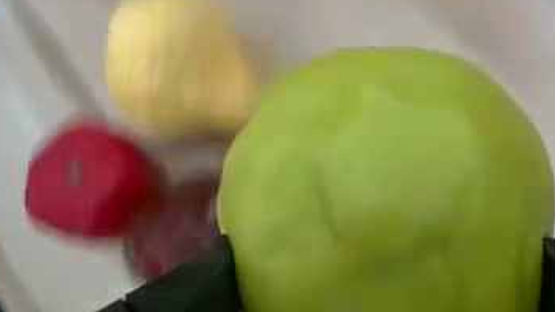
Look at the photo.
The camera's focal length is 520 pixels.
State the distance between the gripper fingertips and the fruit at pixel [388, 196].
about 29 mm

